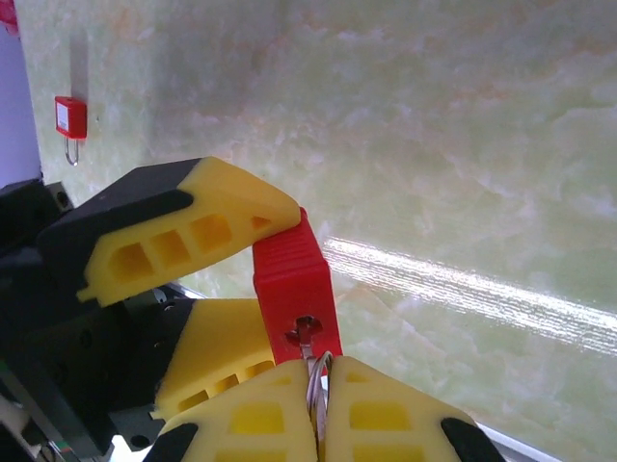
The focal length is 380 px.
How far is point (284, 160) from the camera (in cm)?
31.5
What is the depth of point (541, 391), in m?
0.24
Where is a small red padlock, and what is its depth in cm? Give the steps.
Pixel: (71, 111)
Opposite edges: (58, 131), (86, 131)
Apparent size = 86 − 58 = 28 px
Actual size ≈ 3.6 cm
Depth = focal length × actual size ÷ apparent size = 380 × 3.6 ÷ 28 = 48.9 cm
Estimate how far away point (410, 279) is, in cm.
27.5
